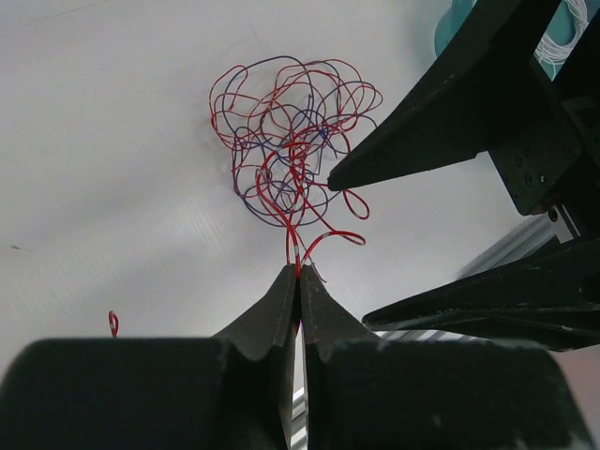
Depth estimate for pixel 301,287, please. Answer in millimetres. 118 mm
Report the depth value at pixel 93,180. Answer in millimetres. 349 mm
From this vantage point, how far off is pixel 180,303, in millimetres? 374 mm
In this image, which is closer: pixel 43,84 or pixel 179,388? Pixel 179,388
Please compare pixel 132,88 and pixel 362,166 and say which is nearer to the camera. Pixel 362,166
Measure how far pixel 93,180 and pixel 180,303 are from each other. Answer in millimetres. 145 mm
Please give distance of pixel 362,166 from pixel 301,287. Answer in millimetres. 64 mm
